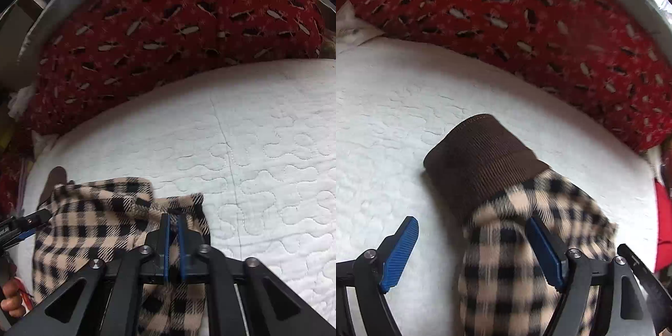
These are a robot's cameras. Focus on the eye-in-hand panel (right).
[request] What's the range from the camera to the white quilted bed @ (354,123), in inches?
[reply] Looks like 6.1 inches.
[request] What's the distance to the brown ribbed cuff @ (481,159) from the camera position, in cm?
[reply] The depth is 14.1 centimetres.
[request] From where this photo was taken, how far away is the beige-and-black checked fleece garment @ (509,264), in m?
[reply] 0.110 metres from the camera.
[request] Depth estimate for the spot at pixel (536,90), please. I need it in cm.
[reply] The camera is 31.5 centimetres from the spot at pixel (536,90).
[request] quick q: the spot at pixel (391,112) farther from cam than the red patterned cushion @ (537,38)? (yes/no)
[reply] No.
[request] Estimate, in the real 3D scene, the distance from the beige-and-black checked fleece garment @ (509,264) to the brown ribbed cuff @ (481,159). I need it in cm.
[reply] Somewhere around 8.4 centimetres.
